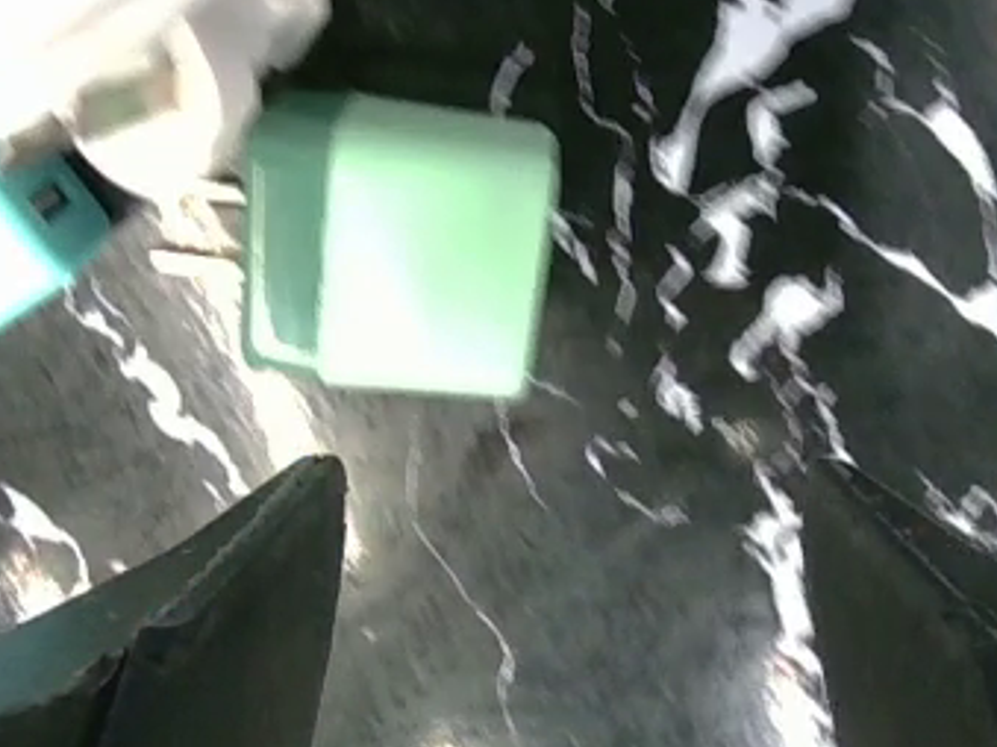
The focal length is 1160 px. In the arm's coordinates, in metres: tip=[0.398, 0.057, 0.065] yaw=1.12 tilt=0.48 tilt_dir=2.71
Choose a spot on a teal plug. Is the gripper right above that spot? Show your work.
Teal plug: pixel (398, 233)
Where the gripper would land: (576, 319)
Offset right in the image ≈ -0.025 m
Offset up in the image ≈ 0.024 m
Image right, in the arm's axes = (cos(yaw), sin(yaw)) = (cos(1.12), sin(1.12)) = (0.436, 0.900)
Image up, in the arm's axes = (-sin(yaw), cos(yaw)) = (-0.900, 0.436)
Move = offset right * image right + offset up * image up = -0.025 * (0.436, 0.900) + 0.024 * (-0.900, 0.436) = (-0.033, -0.012) m
Target = tip + move = (0.398, 0.057) + (-0.033, -0.012) = (0.365, 0.045) m
Distance to move = sqrt((-0.033)^2 + (-0.012)^2) = 0.035 m
Lined up (within 0.02 m)? 0.035 >= 0.02, so no
